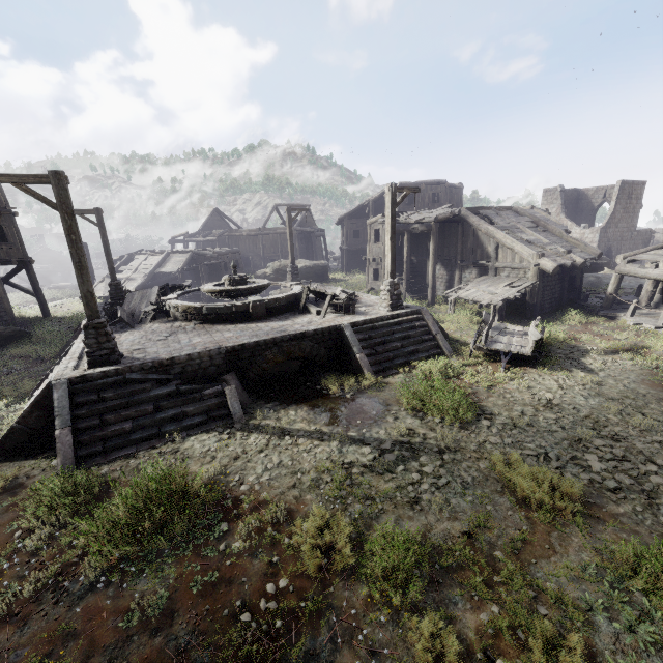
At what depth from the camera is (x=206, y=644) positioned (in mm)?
4156

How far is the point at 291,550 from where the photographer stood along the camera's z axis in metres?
5.12

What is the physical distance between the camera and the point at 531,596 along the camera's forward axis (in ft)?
14.1

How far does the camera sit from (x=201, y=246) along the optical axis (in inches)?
1618

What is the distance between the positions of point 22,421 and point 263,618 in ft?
24.1

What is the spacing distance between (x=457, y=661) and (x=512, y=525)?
2.23m

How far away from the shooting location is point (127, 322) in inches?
493

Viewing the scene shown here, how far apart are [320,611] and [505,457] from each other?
4.48 m

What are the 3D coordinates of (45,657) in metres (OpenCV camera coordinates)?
(-3.41, 3.88, 3.95)

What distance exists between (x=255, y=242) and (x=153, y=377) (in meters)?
35.3

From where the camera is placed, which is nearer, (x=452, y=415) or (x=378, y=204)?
(x=452, y=415)

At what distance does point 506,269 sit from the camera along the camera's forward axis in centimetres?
1828

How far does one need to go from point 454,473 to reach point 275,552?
12.0ft

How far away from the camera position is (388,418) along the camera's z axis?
28.3 ft

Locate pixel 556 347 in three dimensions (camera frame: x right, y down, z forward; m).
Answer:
(8.80, 0.63, 12.95)

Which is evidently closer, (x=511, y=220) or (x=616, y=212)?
(x=511, y=220)

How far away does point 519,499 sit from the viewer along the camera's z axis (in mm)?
5879

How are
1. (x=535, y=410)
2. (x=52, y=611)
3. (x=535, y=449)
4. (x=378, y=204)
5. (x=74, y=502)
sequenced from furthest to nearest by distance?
(x=378, y=204)
(x=535, y=410)
(x=535, y=449)
(x=74, y=502)
(x=52, y=611)

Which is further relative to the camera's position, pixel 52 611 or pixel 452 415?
pixel 452 415

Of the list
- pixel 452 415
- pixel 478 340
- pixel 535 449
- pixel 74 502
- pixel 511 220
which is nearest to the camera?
pixel 74 502

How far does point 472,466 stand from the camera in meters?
6.74

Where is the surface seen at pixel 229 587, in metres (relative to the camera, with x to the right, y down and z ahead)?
(-1.44, 3.63, 4.69)

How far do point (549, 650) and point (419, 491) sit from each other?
2581 millimetres
